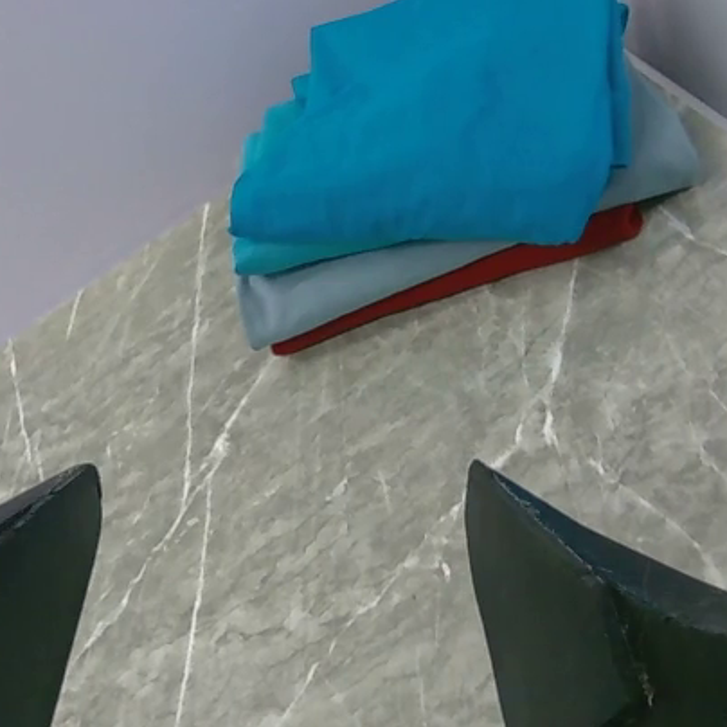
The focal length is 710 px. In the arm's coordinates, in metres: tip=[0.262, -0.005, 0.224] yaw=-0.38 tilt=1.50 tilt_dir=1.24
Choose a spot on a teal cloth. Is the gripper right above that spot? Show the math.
Teal cloth: pixel (459, 119)
Where the gripper would land: (543, 693)
Gap right in the picture ~ 0.028 m, ignoring height (the point only appears left of the landing spot because of the viewpoint)
Gap up in the picture ~ 0.270 m
Picture right, in the arm's axes = (cos(yaw), sin(yaw)) = (cos(-0.38), sin(-0.38)) = (0.929, -0.371)
Picture up, in the arm's axes = (-sin(yaw), cos(yaw)) = (0.371, 0.929)
Move = gap right * picture right + gap up * picture up = 0.028 * (0.929, -0.371) + 0.270 * (0.371, 0.929) = (0.126, 0.240) m
New position = tip + move = (0.262, -0.005) + (0.126, 0.240) = (0.388, 0.235) m
Length of the move = sqrt(0.126**2 + 0.240**2) = 0.271 m
Lined up (within 0.02 m)? 0.271 >= 0.02, so no
